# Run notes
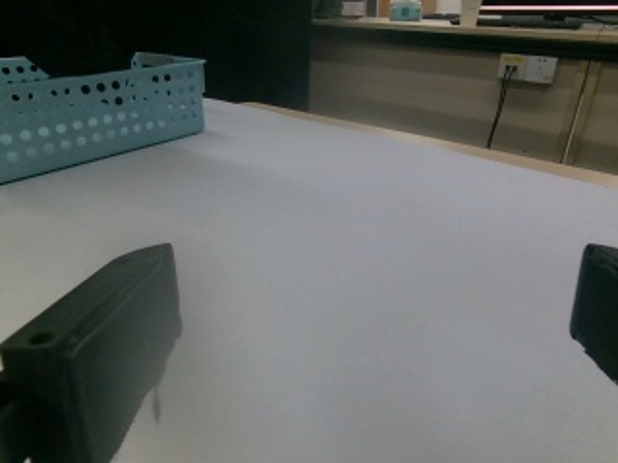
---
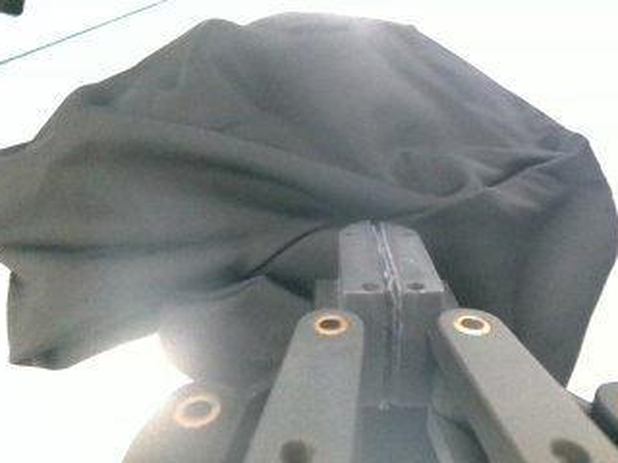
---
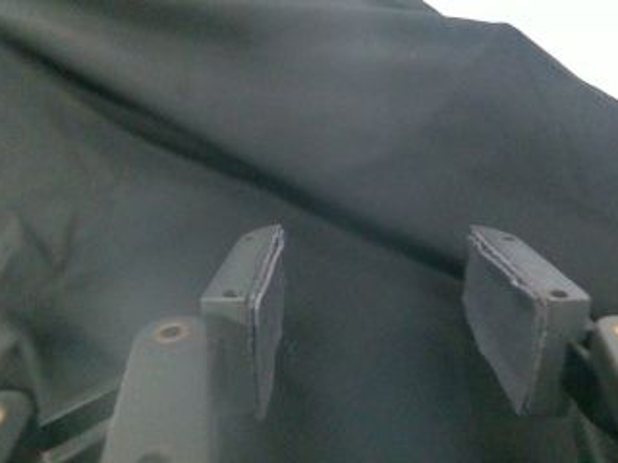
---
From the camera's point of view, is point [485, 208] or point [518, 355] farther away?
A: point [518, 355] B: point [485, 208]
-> B
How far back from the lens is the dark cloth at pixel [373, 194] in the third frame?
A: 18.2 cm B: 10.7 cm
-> A
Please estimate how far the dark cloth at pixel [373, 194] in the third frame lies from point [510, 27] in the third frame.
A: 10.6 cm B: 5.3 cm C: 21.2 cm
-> A
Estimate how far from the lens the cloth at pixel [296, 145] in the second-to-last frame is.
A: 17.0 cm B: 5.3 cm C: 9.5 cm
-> A
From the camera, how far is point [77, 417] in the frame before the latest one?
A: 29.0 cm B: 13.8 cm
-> B
